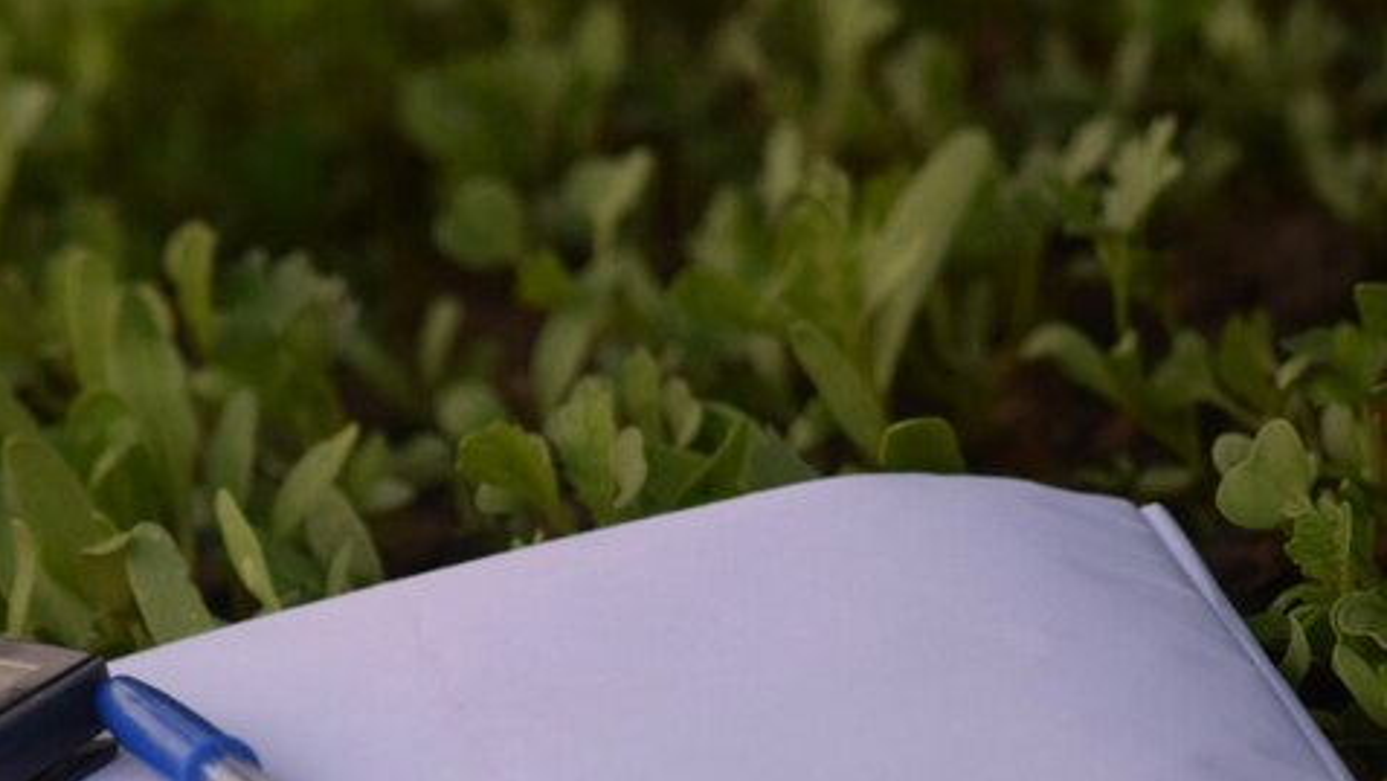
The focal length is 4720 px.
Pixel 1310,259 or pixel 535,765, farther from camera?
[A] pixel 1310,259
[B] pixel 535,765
[A] pixel 1310,259

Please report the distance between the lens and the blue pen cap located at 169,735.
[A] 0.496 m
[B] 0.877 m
[B] 0.877 m

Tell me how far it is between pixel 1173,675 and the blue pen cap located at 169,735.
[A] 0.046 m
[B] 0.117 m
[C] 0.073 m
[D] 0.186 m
[D] 0.186 m

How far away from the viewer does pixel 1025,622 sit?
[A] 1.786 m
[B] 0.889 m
[B] 0.889 m

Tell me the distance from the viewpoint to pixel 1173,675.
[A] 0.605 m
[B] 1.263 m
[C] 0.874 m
[C] 0.874 m

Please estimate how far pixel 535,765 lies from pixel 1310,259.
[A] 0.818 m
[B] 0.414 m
[B] 0.414 m

